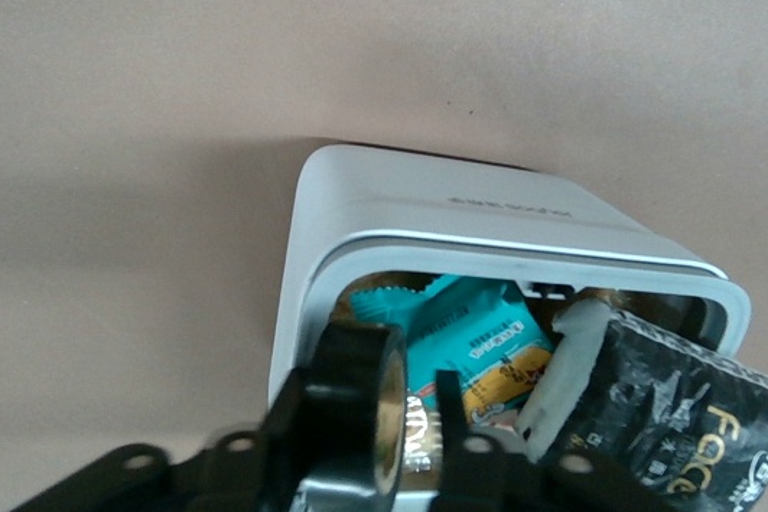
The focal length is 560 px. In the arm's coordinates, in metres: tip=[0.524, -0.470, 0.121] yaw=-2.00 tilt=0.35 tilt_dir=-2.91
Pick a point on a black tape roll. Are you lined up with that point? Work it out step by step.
Black tape roll: pixel (358, 374)
Where the gripper would land: (370, 426)
Gap right in the image ≈ -0.004 m
Gap up in the image ≈ 0.029 m
Image right, in the arm's axes = (cos(yaw), sin(yaw)) = (cos(-2.00), sin(-2.00)) = (-0.416, -0.909)
Image up, in the arm's axes = (-sin(yaw), cos(yaw)) = (0.909, -0.416)
Move = gap right × image right + gap up × image up = -0.004 × (-0.416, -0.909) + 0.029 × (0.909, -0.416) = (0.028, -0.008) m
New position = tip + move = (0.524, -0.470) + (0.028, -0.008) = (0.552, -0.478) m
Distance to move = √(0.028² + (-0.008)²) = 0.029 m
Lined up (within 0.02 m)? 0.029 ≥ 0.02, so no
